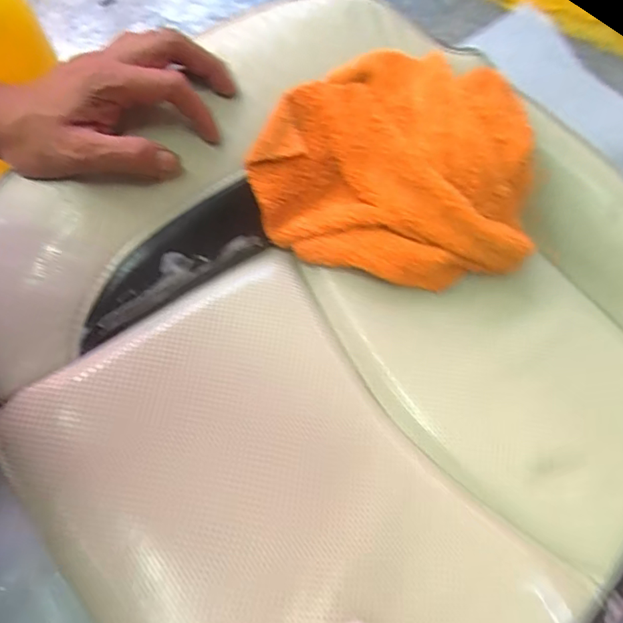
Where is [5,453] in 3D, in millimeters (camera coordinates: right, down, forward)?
(-191, 89, 308)

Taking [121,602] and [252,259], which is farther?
[252,259]

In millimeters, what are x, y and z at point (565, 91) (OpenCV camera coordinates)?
(301, -260, 584)

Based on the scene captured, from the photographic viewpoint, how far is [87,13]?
0.57 meters

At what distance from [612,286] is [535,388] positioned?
119mm

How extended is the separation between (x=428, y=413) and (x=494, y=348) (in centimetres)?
6.8

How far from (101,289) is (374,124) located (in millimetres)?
222

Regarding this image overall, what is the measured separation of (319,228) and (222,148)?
8.9 centimetres

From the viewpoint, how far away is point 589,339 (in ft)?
1.26

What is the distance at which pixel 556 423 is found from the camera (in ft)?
1.15

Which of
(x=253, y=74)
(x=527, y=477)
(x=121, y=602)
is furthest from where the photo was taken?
(x=253, y=74)

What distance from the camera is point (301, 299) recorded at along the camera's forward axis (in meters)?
0.38

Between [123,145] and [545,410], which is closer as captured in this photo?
[123,145]

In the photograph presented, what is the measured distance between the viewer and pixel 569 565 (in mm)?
318

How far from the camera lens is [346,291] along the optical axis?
0.37m

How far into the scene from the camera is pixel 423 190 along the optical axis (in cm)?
34.5

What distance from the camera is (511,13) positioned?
21.97 inches

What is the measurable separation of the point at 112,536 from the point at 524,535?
265 millimetres

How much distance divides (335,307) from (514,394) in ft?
0.47

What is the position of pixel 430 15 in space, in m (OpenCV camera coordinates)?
(0.143, -0.358, 0.595)

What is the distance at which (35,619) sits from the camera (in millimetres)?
395

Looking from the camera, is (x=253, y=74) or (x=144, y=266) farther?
(x=253, y=74)

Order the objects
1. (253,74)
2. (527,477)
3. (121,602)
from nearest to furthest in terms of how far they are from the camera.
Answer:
1. (121,602)
2. (527,477)
3. (253,74)
